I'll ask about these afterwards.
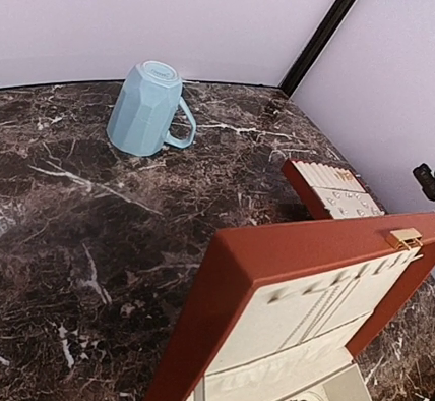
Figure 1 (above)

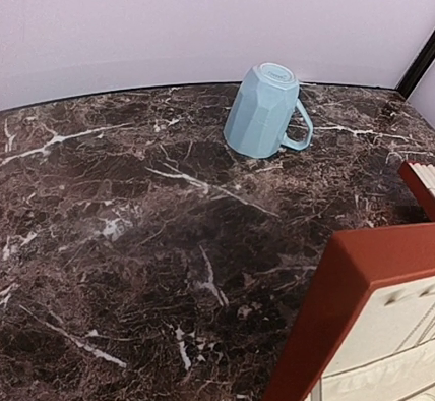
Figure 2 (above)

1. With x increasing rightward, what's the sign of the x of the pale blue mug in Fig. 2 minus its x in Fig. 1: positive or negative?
positive
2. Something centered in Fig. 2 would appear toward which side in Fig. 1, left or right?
left
